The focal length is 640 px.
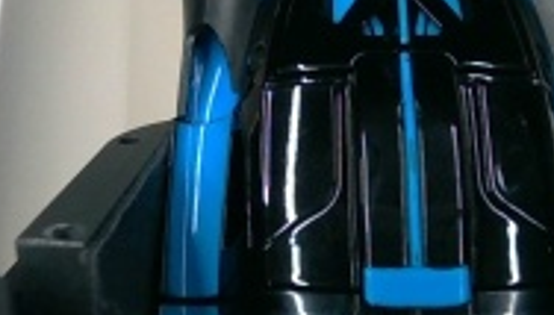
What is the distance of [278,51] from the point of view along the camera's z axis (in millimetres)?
87

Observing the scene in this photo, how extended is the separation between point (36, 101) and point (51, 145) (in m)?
0.02

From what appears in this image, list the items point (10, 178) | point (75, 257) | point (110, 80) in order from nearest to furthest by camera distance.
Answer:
point (75, 257) < point (10, 178) < point (110, 80)

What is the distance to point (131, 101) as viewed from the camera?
0.843ft

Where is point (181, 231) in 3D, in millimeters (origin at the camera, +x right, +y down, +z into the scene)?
(-12, 9, 84)

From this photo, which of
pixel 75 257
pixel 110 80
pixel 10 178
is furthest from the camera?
pixel 110 80

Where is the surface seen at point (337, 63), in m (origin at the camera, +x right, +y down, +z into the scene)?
(0.008, -0.013, 0.086)

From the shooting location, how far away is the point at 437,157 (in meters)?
0.08

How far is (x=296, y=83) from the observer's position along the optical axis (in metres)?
0.09

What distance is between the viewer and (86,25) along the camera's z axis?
0.27 metres

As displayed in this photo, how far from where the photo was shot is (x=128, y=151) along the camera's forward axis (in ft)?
0.29

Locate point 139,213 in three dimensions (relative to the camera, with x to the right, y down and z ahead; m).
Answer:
(-0.016, 0.006, 0.078)

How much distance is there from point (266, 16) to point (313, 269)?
0.03 meters

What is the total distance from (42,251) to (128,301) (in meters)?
0.01

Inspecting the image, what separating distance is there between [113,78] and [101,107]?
13mm

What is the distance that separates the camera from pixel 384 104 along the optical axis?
84mm

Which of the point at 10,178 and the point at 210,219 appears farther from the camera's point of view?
the point at 10,178

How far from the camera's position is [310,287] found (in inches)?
3.23

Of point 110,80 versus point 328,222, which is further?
point 110,80

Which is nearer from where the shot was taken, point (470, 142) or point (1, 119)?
point (470, 142)

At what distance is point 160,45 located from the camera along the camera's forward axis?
0.26 metres

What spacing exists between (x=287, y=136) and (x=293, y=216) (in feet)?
0.03
